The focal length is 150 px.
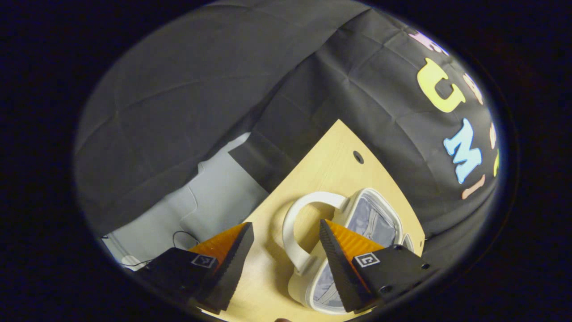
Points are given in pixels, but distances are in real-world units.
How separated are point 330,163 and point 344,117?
546mm

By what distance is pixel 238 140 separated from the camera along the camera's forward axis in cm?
120.0

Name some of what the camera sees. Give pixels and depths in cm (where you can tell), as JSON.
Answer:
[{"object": "pale grey floor", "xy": [214, 197], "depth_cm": 91.0}, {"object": "suitcase", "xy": [371, 223]}]

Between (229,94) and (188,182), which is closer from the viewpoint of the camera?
(229,94)

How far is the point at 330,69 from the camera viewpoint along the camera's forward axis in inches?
27.35

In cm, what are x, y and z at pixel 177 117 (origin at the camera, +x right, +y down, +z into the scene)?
(-45.3, -22.5, 43.8)

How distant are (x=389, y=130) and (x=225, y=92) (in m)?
0.949

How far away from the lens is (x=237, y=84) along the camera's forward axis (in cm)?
56.7

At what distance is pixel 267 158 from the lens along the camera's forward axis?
1.236 metres

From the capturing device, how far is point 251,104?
2.627 feet

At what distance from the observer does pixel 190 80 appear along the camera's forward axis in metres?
0.342

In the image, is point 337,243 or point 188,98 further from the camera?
point 188,98

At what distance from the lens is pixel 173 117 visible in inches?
16.29

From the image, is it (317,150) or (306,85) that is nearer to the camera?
(317,150)

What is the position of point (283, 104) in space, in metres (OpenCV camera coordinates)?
(-0.017, -0.501, 0.961)

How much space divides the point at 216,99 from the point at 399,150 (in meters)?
1.088

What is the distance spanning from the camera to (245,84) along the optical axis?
1.980 ft

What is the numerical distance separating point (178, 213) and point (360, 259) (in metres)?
1.072
